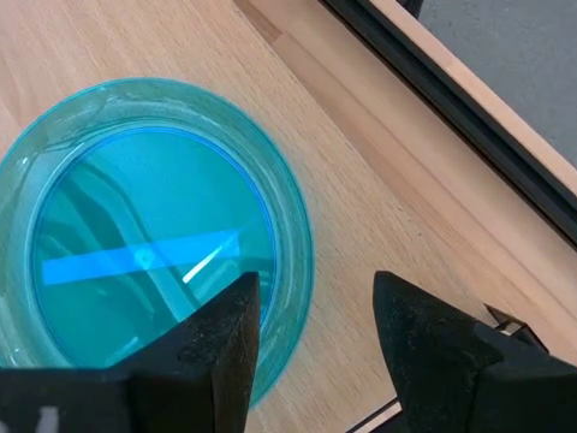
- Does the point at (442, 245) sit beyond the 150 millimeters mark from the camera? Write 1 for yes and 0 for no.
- 1
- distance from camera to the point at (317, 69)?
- About 324 millimeters.
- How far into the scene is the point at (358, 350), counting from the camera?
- About 163 millimeters.
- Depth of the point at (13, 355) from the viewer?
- About 175 millimeters.
